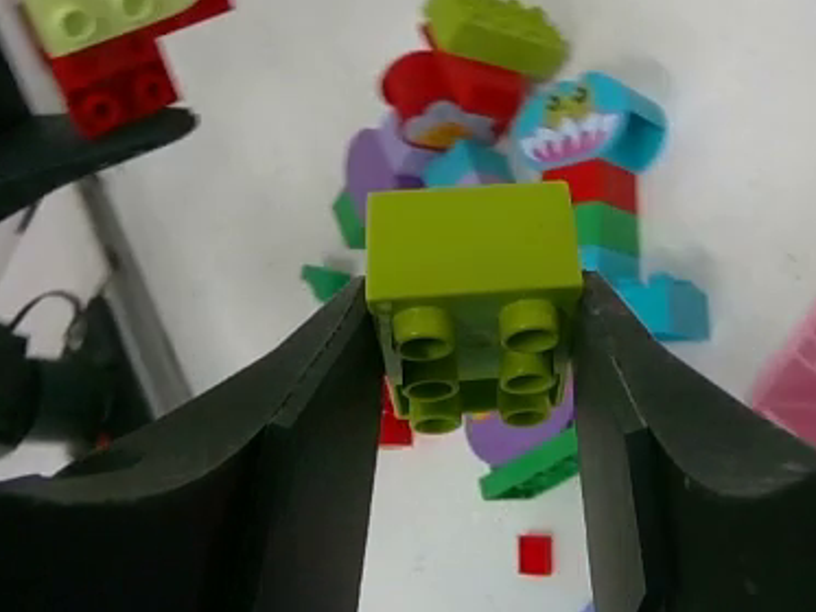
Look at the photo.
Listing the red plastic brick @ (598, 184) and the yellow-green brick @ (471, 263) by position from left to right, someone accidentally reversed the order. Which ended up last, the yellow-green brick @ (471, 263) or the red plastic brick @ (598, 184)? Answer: The yellow-green brick.
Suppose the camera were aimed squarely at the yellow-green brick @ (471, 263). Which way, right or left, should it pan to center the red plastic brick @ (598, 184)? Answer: Right.
